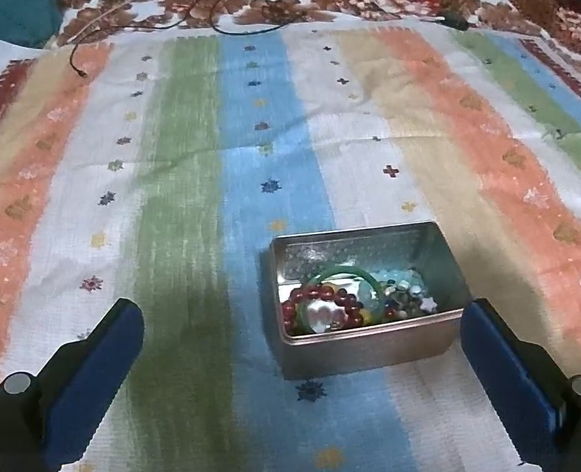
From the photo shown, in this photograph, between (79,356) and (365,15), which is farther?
(365,15)

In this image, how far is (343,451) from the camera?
0.250 m

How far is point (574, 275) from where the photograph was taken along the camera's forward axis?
1.154 ft

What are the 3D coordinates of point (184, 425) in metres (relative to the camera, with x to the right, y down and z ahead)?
(-0.079, 0.144, 0.265)

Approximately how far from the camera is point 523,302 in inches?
13.21

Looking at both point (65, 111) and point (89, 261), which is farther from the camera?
point (65, 111)

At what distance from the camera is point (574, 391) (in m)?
0.063

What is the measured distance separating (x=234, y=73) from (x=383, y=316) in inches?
18.32

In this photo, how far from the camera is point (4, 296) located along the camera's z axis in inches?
12.82

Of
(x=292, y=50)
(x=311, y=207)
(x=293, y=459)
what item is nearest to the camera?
(x=293, y=459)

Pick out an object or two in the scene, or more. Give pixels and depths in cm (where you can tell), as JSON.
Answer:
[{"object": "green bangle", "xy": [349, 279]}, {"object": "silver metal tin", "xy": [362, 352], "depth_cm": 27.6}, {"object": "cloth", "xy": [192, 183], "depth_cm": 43.7}]

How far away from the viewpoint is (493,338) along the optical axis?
0.091 metres

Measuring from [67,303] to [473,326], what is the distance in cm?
34.6

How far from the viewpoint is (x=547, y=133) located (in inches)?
20.58

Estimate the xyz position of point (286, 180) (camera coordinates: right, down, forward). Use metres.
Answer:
(-0.005, -0.063, 0.444)

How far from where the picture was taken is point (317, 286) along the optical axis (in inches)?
13.61

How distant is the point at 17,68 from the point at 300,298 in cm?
77.2

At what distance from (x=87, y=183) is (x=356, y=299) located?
0.339 meters
